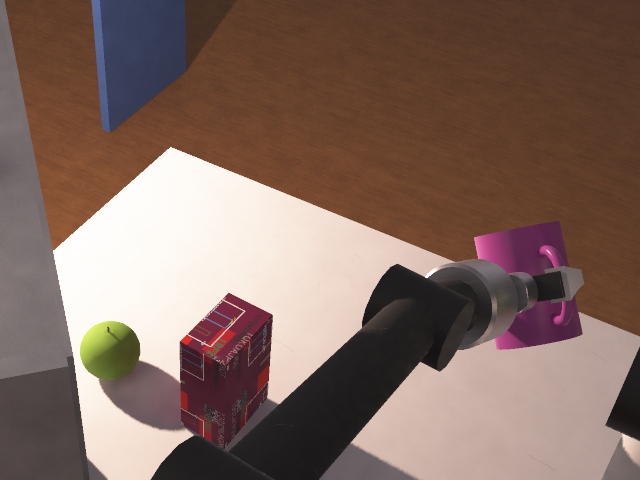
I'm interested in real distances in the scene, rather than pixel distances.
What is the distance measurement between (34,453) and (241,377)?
64.4cm

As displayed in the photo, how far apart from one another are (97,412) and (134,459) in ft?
0.286

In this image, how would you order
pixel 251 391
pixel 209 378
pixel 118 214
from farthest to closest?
pixel 118 214, pixel 251 391, pixel 209 378

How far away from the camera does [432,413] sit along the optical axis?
1.292 meters

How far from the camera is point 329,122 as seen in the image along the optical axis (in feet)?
10.911

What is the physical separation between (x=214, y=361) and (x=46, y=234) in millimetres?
573

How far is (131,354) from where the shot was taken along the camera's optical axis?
1.261m

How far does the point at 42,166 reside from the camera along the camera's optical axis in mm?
3039

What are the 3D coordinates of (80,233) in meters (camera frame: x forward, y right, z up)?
(1.492, -0.357, 0.010)

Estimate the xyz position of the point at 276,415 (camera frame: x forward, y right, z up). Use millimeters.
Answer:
(540, -24, -95)

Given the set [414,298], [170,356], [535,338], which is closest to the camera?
[414,298]

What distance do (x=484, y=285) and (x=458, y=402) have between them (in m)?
0.559

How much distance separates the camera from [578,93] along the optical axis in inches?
140.83

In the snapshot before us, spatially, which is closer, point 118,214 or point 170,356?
point 170,356

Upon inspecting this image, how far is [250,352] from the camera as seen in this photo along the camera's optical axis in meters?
1.170

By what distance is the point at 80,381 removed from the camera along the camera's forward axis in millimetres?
1286

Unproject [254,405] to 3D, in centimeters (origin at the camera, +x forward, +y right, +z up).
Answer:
(125.7, -8.2, -20.8)

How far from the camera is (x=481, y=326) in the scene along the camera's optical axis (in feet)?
2.574

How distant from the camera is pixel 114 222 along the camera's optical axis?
4.973ft

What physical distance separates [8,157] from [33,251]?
0.089 metres

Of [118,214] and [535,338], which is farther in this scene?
[118,214]

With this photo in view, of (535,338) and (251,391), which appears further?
(251,391)

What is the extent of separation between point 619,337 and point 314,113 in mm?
2066
